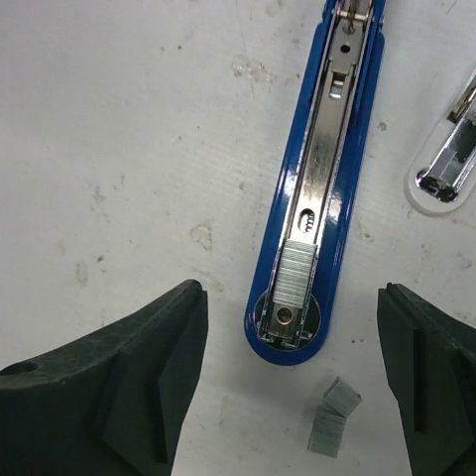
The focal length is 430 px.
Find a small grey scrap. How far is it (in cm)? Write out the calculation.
Location: (342, 397)
Opposite edges: (329, 388), (354, 408)
Size in pixels = √((354 - 329)² + (408 - 388)²) = 32 px
Actual size ≈ 1.4 cm
Depth = focal length · actual size / size in pixels = 430 · 1.4 / 32 = 18.8 cm
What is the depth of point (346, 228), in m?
0.190
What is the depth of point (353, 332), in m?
0.190
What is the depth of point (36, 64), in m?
0.206
